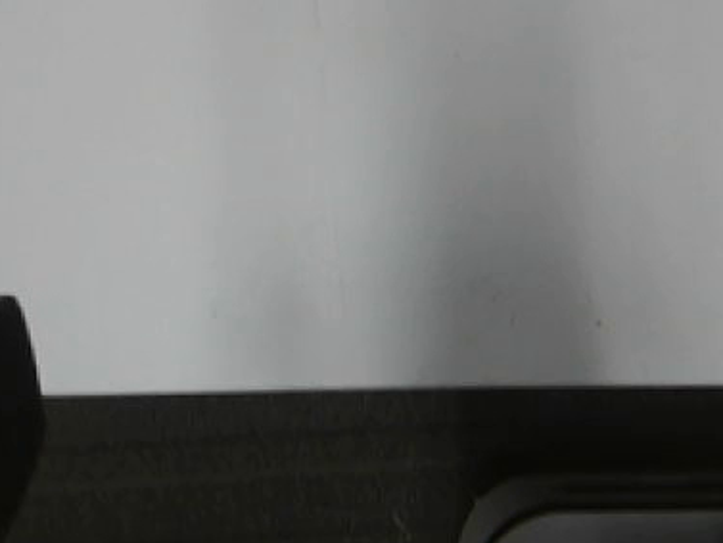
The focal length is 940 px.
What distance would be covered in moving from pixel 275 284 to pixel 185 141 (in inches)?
2.16

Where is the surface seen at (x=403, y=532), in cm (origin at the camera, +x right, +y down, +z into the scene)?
(4.9, 29.2, 111.1)

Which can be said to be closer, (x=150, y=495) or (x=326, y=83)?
(x=326, y=83)

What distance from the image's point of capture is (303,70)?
1.000ft

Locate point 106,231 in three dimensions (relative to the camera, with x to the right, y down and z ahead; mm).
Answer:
(-81, -13, 308)

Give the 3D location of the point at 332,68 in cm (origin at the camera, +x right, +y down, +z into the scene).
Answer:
(-1.0, -6.6, 30.5)

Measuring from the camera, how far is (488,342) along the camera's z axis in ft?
1.002

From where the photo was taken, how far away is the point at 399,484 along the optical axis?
1101 millimetres

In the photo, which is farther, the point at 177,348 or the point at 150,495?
the point at 150,495

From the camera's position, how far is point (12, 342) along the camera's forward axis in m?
0.118

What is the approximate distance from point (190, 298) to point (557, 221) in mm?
120

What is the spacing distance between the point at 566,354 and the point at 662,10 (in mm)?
117

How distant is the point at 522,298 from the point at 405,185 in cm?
5.2

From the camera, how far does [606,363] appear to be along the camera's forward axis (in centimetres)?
30.5

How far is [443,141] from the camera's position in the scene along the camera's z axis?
30.4cm

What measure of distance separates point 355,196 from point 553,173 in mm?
65

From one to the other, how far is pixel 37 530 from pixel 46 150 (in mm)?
933

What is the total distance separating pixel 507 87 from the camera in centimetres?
30.3

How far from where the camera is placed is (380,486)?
1.104m

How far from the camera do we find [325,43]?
0.998 feet

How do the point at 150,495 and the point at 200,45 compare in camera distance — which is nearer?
the point at 200,45
